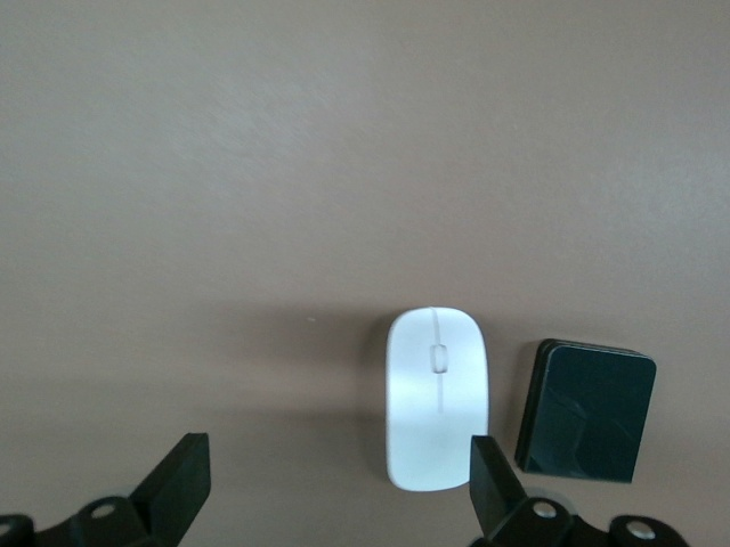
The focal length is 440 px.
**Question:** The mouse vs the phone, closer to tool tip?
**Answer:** The mouse.

